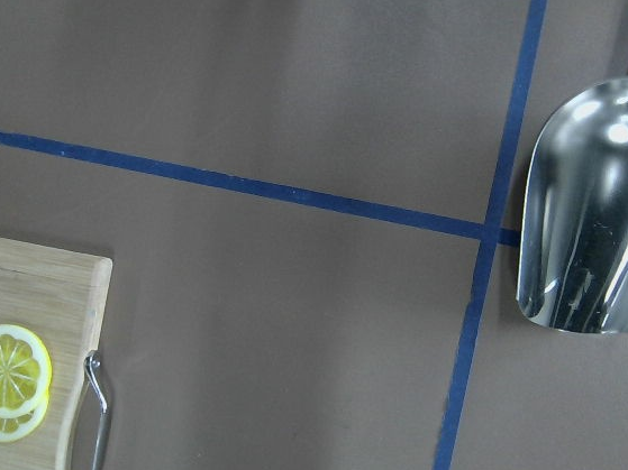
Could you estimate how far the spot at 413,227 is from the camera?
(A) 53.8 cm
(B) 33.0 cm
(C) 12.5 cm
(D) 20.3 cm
B
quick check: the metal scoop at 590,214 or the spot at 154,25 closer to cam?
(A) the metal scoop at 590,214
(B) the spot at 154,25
A
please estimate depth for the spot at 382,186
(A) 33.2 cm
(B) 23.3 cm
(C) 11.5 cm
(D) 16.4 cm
A
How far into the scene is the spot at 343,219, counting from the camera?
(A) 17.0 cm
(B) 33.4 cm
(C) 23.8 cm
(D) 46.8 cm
B
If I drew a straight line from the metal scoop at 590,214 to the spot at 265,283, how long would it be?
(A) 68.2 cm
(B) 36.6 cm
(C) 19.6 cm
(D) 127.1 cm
C
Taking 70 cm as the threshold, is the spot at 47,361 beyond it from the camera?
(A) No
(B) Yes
A
